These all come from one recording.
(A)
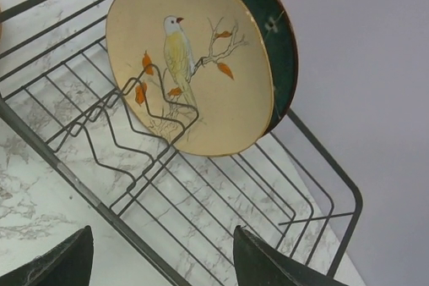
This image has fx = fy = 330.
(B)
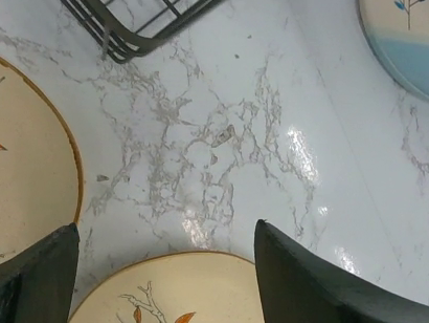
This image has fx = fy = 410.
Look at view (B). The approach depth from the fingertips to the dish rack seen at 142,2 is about 24.3 cm.
